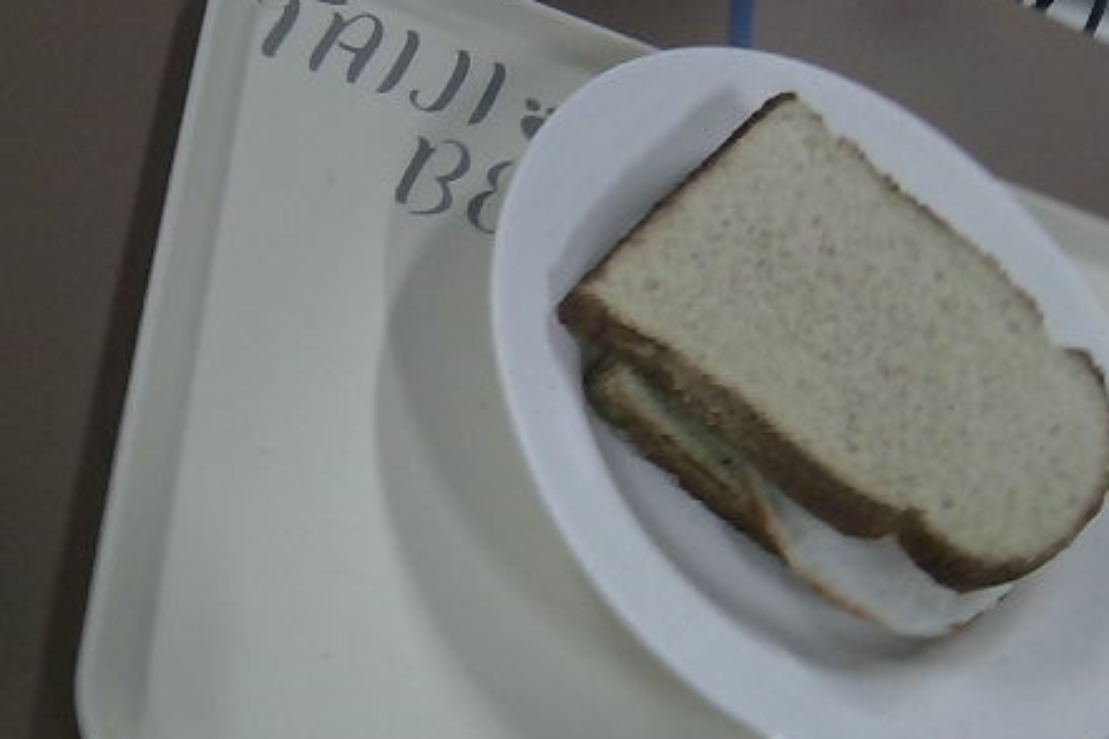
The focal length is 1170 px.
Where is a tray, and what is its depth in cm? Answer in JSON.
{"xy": [353, 652], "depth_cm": 27.6}
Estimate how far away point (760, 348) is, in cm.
30.0
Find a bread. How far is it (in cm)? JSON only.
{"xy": [866, 360], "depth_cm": 31.0}
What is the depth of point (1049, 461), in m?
0.318
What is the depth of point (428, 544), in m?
0.294
